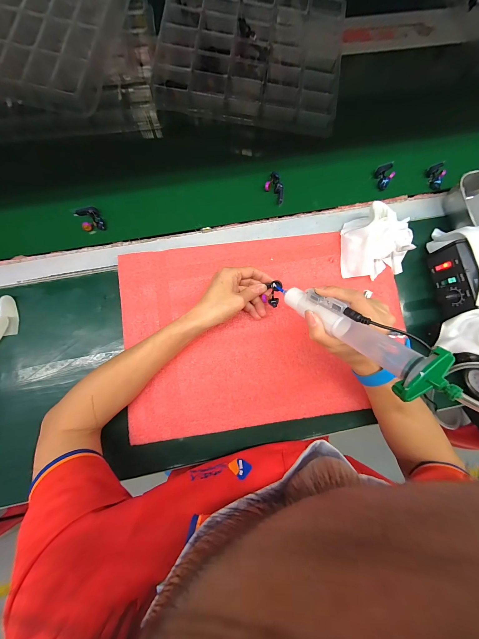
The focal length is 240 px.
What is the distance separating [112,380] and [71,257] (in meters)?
0.218

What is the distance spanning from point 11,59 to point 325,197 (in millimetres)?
730

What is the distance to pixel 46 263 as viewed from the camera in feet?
1.193

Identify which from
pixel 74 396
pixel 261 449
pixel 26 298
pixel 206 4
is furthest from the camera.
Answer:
pixel 206 4

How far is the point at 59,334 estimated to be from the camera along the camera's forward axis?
0.347m

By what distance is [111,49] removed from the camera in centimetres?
36.1

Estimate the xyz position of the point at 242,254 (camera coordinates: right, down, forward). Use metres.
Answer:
(0.005, -0.100, 0.362)

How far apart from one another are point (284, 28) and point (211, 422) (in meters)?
0.655

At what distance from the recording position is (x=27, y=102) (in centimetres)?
35.1

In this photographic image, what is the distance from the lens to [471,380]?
13.66 inches

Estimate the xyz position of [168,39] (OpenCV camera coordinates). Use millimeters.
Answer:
(-119, -471, 400)

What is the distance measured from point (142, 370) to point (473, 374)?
1.512 feet

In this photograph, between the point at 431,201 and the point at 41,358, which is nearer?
the point at 41,358

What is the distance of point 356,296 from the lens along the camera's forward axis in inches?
9.01

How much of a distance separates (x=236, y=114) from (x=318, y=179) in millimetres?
430

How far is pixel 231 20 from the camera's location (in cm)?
39.7

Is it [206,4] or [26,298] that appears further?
[206,4]

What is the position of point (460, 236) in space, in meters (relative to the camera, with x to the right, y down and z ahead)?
(0.308, -0.116, 0.331)

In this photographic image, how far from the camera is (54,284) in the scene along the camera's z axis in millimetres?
354

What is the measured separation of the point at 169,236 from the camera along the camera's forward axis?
376 mm

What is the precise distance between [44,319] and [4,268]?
10.2 centimetres

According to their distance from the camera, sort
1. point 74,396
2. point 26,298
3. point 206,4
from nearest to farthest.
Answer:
point 74,396 < point 26,298 < point 206,4

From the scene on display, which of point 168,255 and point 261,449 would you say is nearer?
point 261,449
